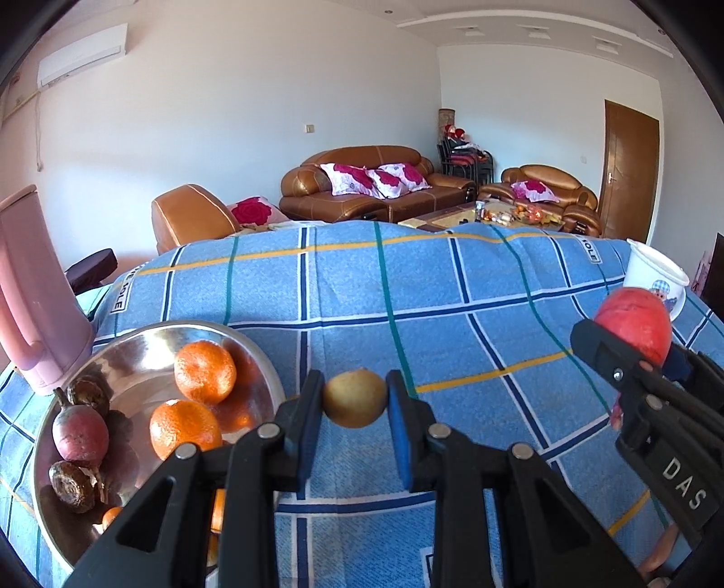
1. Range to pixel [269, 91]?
~1.86 meters
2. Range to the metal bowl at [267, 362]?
~0.17 meters
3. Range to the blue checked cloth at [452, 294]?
~0.26 meters
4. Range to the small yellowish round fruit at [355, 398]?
~0.10 meters
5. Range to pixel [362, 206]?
~1.97 meters
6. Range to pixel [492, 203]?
~2.03 meters
